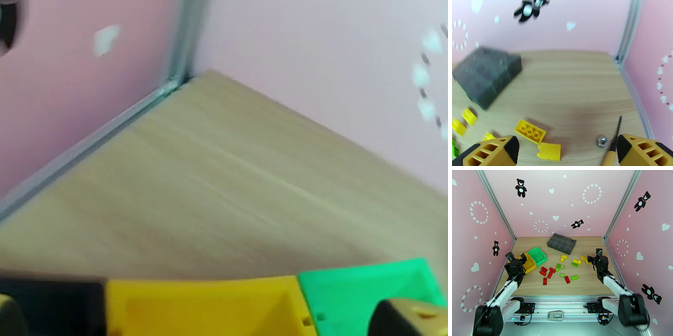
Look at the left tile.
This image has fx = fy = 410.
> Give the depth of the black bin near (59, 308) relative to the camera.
That's 21.6 centimeters.
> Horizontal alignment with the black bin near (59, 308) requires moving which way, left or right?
Pretty sure it's left.
